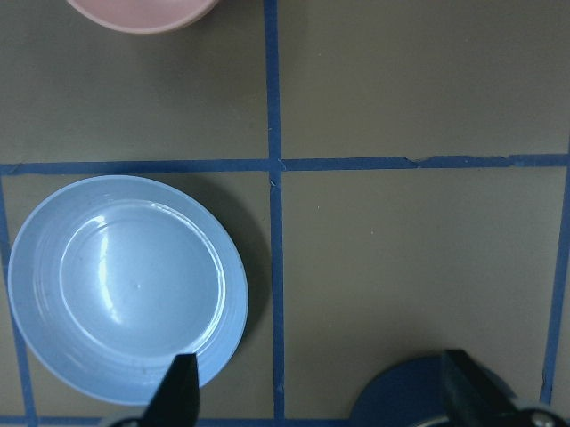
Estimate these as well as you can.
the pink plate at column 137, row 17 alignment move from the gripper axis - 118 millimetres to the left and 182 millimetres up
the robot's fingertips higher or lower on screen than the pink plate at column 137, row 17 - lower
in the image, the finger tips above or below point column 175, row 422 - above
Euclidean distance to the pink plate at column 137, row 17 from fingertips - 263 millimetres
